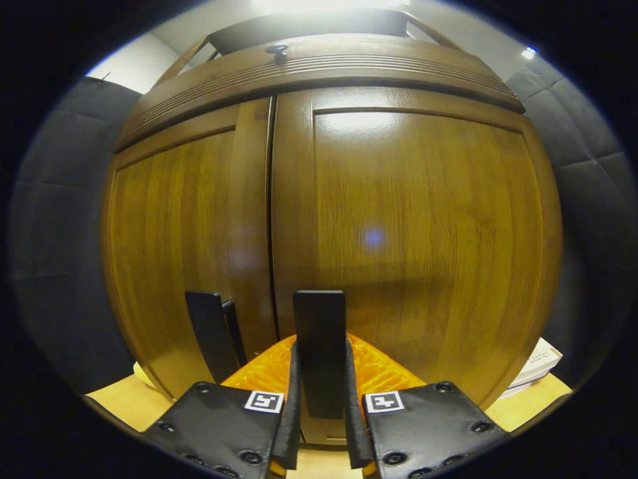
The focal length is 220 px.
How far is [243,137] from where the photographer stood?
152mm

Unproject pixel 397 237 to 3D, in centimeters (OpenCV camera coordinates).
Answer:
(5.2, -0.1, 13.6)

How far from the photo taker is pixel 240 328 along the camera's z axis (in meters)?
0.153

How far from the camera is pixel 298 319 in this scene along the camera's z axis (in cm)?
11.5

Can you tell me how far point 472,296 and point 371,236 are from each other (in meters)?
0.097

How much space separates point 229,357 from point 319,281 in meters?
0.091

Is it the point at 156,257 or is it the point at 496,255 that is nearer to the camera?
the point at 496,255

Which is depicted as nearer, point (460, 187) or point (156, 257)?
point (460, 187)

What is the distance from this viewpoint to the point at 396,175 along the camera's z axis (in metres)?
0.135

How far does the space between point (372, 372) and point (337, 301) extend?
1.91 inches

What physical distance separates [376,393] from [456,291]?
0.355 feet

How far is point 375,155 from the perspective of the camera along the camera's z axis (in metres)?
0.137

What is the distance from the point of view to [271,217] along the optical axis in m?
0.149

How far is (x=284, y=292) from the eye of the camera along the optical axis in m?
0.148

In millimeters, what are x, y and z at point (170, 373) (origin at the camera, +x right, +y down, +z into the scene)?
(-197, 196, 172)

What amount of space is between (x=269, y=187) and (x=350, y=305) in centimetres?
11.1

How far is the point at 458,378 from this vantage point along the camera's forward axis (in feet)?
0.415

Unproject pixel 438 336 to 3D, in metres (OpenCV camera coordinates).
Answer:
(0.092, 0.085, 0.131)

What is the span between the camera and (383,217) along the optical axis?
0.137 metres

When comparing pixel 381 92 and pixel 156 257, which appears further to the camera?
pixel 156 257

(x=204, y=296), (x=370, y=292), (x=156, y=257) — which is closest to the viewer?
(x=204, y=296)

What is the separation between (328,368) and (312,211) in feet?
0.382

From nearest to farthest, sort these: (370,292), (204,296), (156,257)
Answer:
1. (204,296)
2. (370,292)
3. (156,257)
